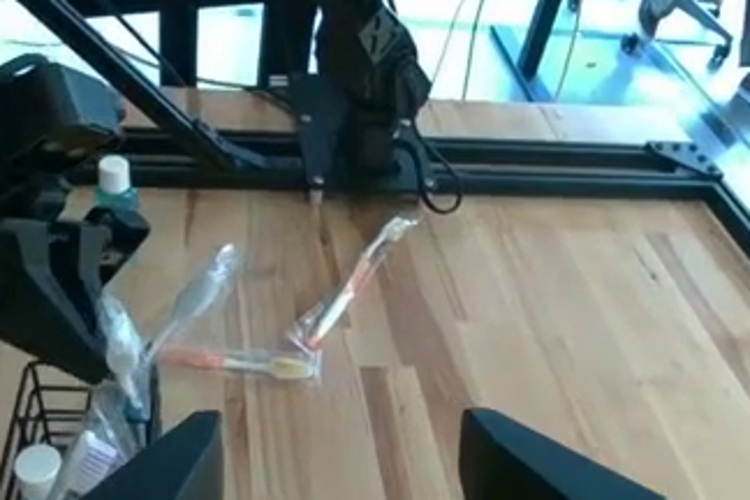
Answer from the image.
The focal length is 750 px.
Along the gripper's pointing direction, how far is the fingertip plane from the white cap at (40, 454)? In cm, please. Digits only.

23.2

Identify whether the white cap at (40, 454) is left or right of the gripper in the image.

left

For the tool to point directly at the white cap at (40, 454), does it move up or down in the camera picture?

down

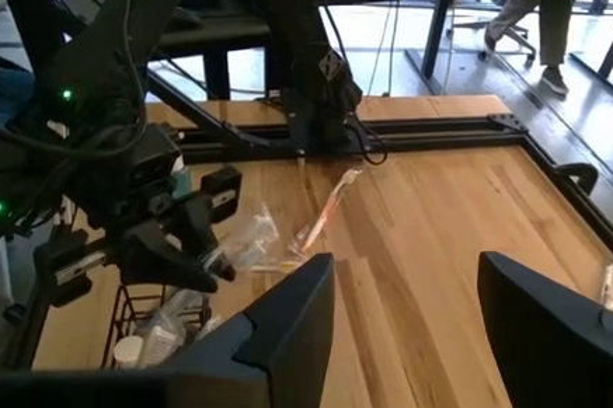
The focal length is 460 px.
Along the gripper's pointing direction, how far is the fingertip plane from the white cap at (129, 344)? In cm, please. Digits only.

19.7

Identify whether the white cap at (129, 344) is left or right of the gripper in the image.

left

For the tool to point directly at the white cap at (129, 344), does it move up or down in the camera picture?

down

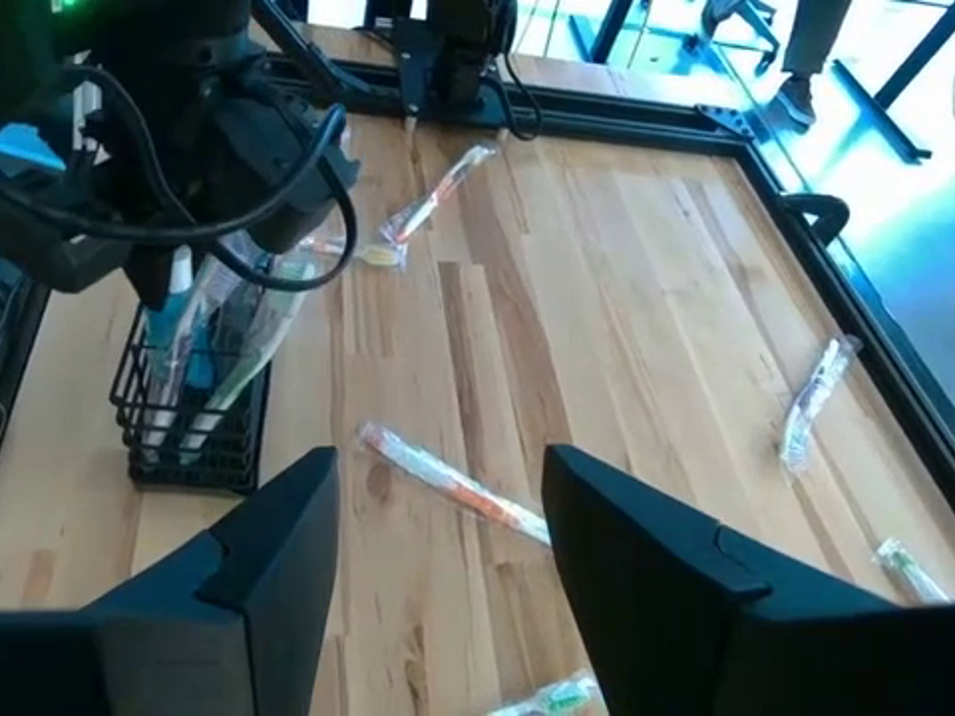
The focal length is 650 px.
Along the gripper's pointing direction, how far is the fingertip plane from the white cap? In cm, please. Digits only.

23.1

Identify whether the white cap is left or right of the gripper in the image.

left

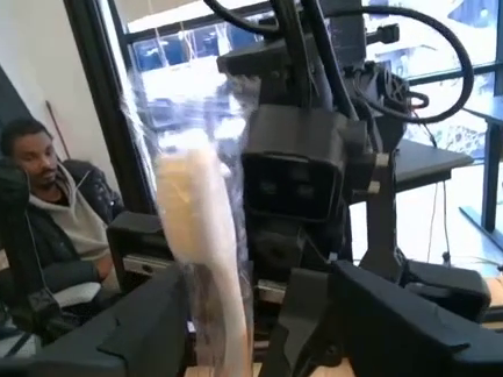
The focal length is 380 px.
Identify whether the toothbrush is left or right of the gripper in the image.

left

